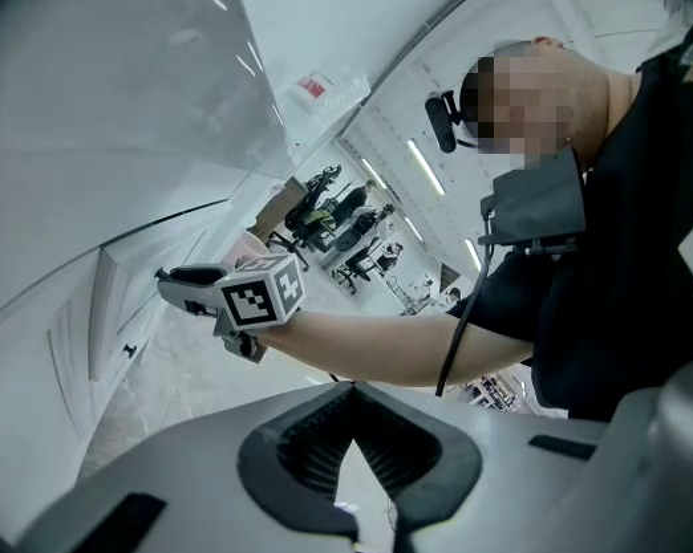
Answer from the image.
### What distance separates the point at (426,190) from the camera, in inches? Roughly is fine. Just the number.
188

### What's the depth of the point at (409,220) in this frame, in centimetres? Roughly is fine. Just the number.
574

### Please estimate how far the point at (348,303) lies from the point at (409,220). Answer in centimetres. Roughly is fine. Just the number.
374

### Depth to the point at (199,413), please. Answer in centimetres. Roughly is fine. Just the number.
56

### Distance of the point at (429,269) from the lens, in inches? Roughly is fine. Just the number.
223

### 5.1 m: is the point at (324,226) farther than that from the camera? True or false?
false

